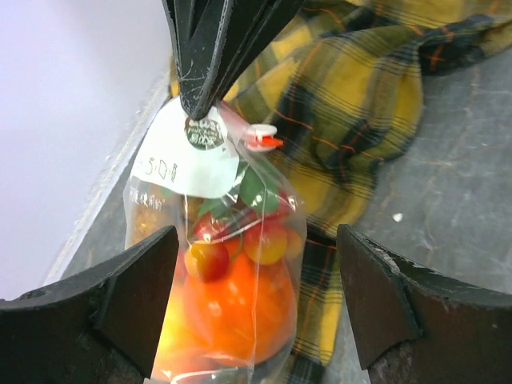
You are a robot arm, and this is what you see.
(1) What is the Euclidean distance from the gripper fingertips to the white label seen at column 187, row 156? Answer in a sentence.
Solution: The gap between the jaw tips and the white label seen at column 187, row 156 is about 5.2 cm.
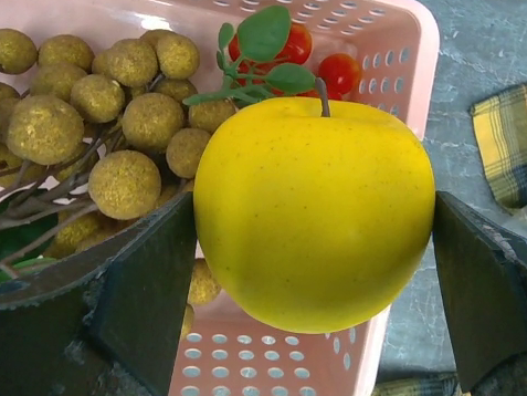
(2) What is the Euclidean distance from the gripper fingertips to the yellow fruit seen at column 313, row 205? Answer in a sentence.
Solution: The gap between the jaw tips and the yellow fruit seen at column 313, row 205 is about 4.0 cm.
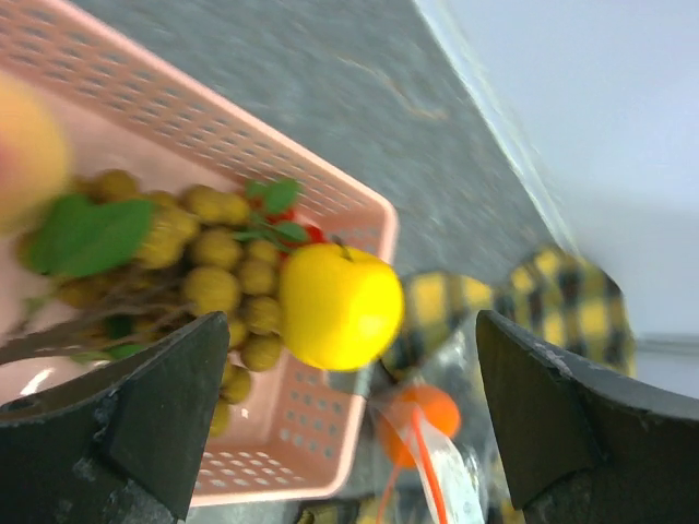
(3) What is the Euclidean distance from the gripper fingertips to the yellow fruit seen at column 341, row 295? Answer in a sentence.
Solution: The gap between the jaw tips and the yellow fruit seen at column 341, row 295 is about 9.0 cm.
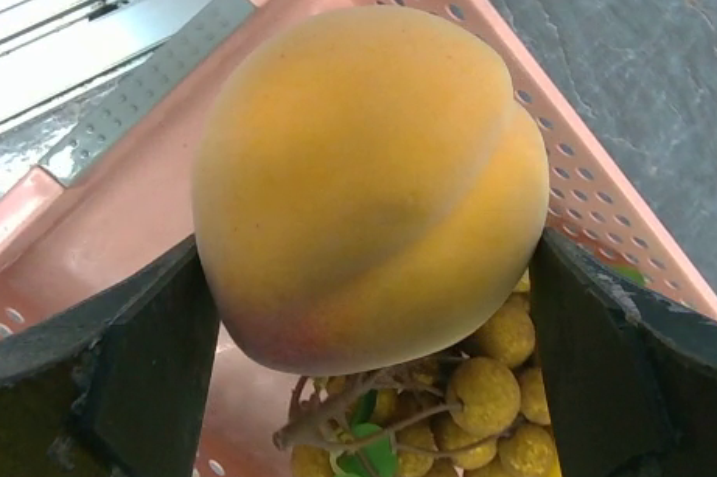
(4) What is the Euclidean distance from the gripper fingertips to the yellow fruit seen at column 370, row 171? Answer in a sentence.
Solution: The gap between the jaw tips and the yellow fruit seen at column 370, row 171 is about 5.0 cm.
